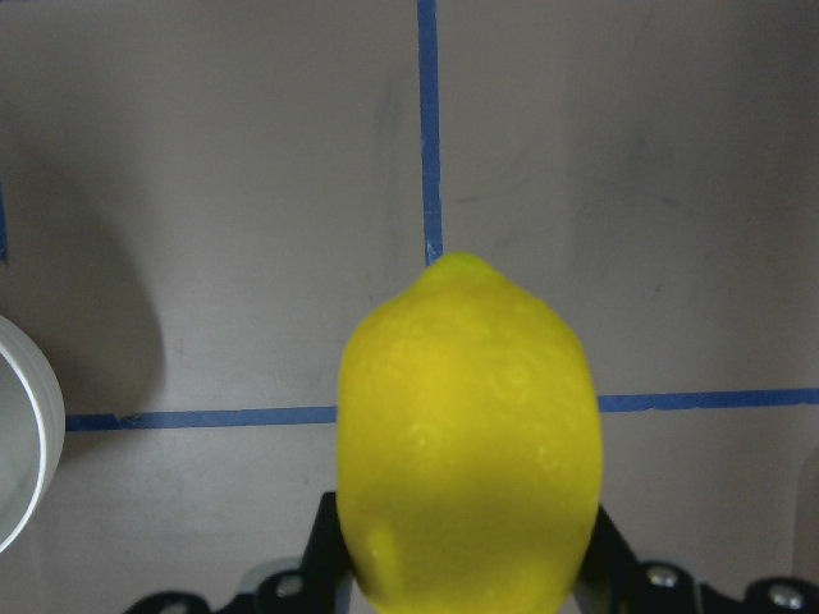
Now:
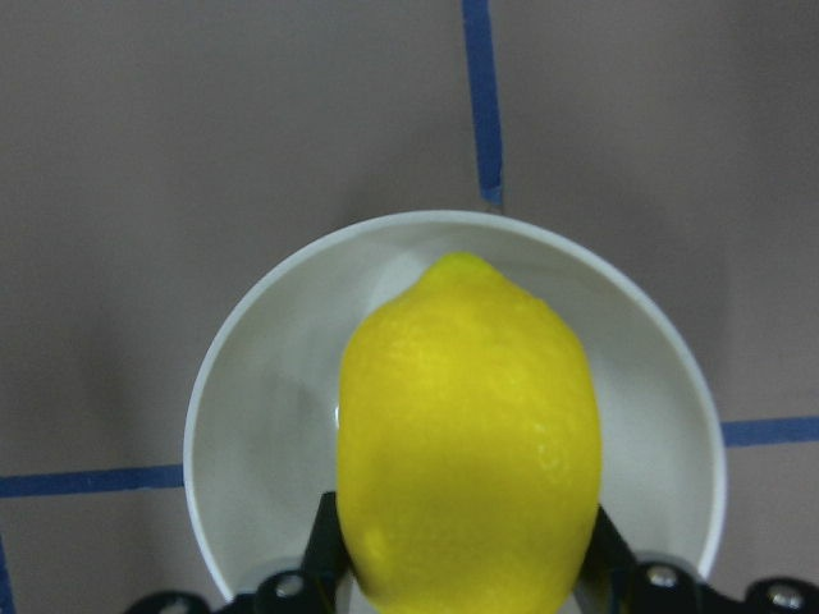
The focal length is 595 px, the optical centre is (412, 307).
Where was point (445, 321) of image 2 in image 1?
moved
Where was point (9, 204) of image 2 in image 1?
out of view
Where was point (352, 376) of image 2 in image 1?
moved
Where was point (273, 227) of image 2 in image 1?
out of view
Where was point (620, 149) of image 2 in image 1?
[78, 232]
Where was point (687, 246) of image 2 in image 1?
[123, 298]
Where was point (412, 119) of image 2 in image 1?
out of view
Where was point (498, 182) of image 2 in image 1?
[2, 247]
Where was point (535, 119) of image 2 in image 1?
[24, 208]
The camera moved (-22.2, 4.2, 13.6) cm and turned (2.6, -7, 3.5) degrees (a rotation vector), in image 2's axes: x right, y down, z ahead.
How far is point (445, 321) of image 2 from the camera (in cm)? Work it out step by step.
In image 1: it moved, so can't triangulate
Depth ≈ 12.8 cm
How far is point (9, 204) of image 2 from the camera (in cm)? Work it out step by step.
In image 1: out of view, so can't triangulate
Depth ≈ 24.9 cm
